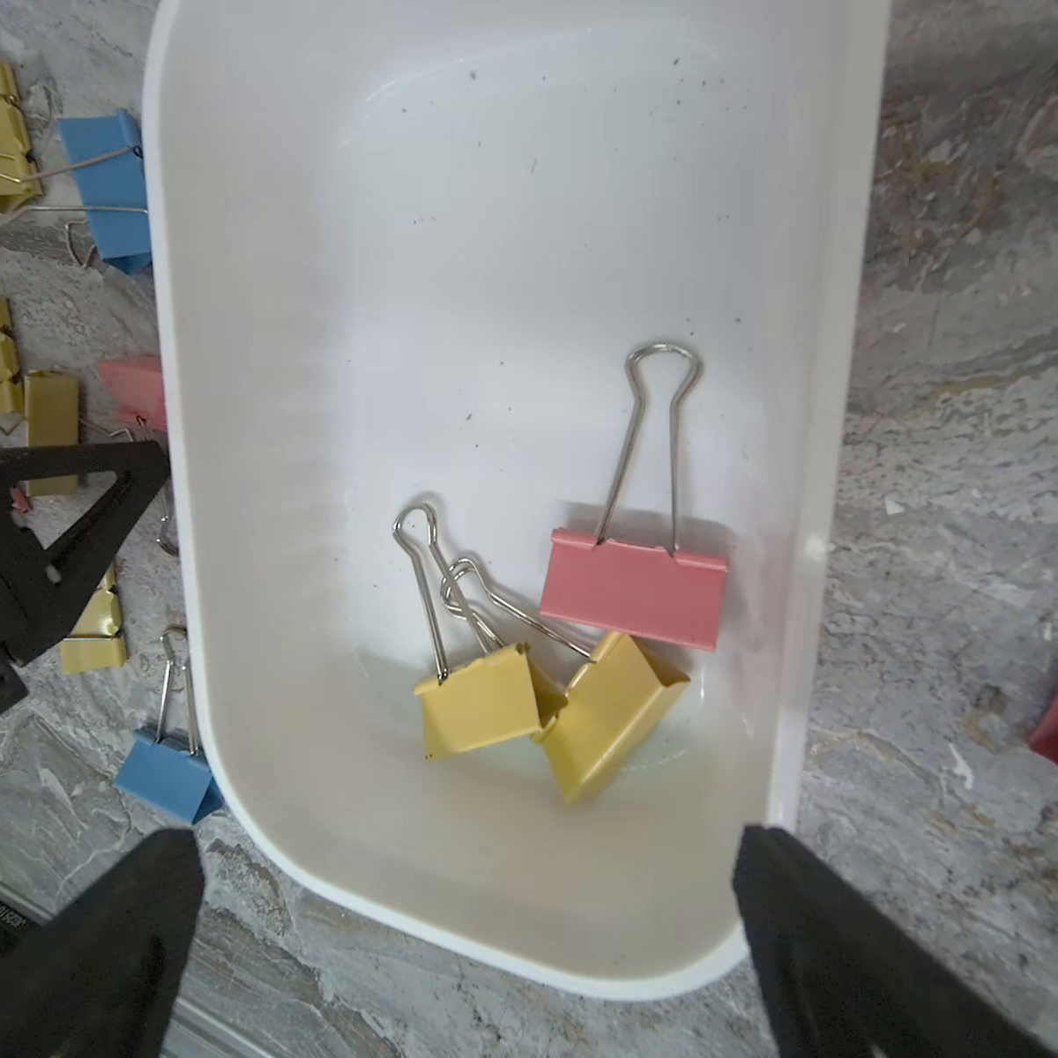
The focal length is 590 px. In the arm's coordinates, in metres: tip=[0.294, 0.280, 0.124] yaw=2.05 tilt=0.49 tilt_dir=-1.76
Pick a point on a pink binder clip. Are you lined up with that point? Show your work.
Pink binder clip: pixel (639, 589)
Where the gripper would land: (599, 642)
Error right in the picture ≈ 0.013 m
Error up in the picture ≈ 0.019 m
Picture right, in the arm's axes = (cos(yaw), sin(yaw)) = (cos(2.05), sin(2.05)) = (-0.461, 0.887)
Picture up, in the arm's axes = (-sin(yaw), cos(yaw)) = (-0.887, -0.461)
Move = error right × picture right + error up × picture up = 0.013 × (-0.461, 0.887) + 0.019 × (-0.887, -0.461) = (-0.023, 0.003) m
New position = tip + move = (0.294, 0.280) + (-0.023, 0.003) = (0.271, 0.283) m
Distance to move = √((-0.023)² + 0.003²) = 0.023 m
Lined up (within 0.02 m)? 0.023 ≥ 0.02, so no
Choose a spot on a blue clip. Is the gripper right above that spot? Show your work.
Blue clip: pixel (98, 137)
Where the gripper would land: (599, 642)
Error right in the picture ≈ -0.190 m
Error up in the picture ≈ 0.161 m
Picture right, in the arm's axes = (cos(yaw), sin(yaw)) = (cos(2.05), sin(2.05)) = (-0.461, 0.887)
Picture up, in the arm's axes = (-sin(yaw), cos(yaw)) = (-0.887, -0.461)
Move = error right × picture right + error up × picture up = -0.190 × (-0.461, 0.887) + 0.161 × (-0.887, -0.461) = (-0.055, -0.243) m
New position = tip + move = (0.294, 0.280) + (-0.055, -0.243) = (0.239, 0.037) m
Distance to move = √((-0.055)² + (-0.243)²) = 0.249 m
Lined up (within 0.02 m)? 0.249 ≥ 0.02, so no
